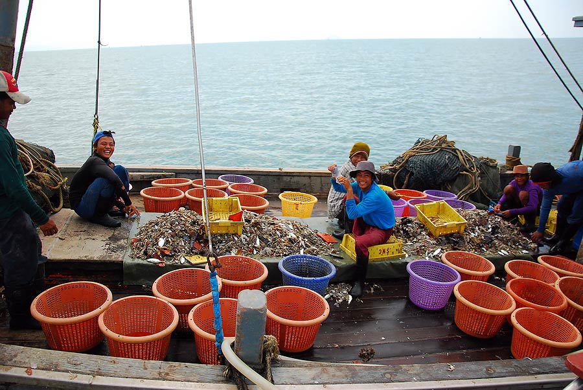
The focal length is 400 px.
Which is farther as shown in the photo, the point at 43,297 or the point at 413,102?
the point at 413,102

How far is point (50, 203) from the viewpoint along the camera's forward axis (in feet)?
17.0

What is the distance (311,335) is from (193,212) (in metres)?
2.64

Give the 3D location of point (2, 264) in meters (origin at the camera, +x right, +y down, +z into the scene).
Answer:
(-2.23, 0.54, 3.11)

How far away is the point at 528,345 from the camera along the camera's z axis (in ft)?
11.0

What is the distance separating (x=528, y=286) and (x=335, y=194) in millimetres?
2498

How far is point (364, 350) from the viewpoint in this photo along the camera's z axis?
3.54 metres

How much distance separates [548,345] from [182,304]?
299 centimetres

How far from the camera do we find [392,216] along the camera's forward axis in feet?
15.0

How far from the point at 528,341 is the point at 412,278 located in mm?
1182

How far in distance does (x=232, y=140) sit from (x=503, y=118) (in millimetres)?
25990

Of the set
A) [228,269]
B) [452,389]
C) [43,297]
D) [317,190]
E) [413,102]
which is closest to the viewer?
[452,389]

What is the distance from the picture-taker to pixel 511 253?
5109 mm

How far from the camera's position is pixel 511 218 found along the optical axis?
6176 mm

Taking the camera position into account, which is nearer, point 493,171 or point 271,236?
point 271,236

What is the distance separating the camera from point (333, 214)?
556 centimetres

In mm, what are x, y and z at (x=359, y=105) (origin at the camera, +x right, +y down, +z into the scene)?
(7200, -9543, 42812)

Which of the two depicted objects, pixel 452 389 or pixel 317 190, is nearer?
pixel 452 389

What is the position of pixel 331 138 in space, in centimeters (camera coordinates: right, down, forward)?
(292, -411, 2952)

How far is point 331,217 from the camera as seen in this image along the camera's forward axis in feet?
18.7

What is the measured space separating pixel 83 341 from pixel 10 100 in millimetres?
1869

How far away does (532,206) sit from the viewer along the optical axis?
6.06m

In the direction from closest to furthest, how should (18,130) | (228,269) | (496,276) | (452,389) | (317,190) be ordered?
(452,389) → (228,269) → (496,276) → (317,190) → (18,130)
